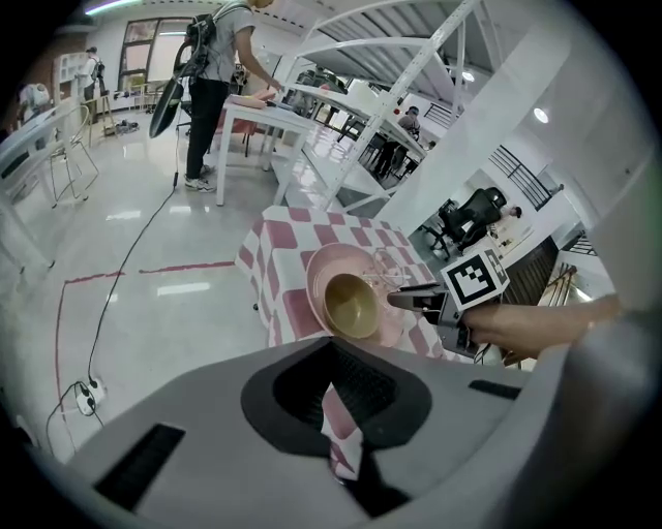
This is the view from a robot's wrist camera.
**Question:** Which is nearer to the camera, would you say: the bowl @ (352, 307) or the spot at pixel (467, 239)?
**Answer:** the bowl @ (352, 307)

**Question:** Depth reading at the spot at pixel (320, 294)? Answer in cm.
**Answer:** 28.4 centimetres

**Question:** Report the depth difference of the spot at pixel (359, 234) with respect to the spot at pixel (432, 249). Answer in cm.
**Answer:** -147.5 centimetres

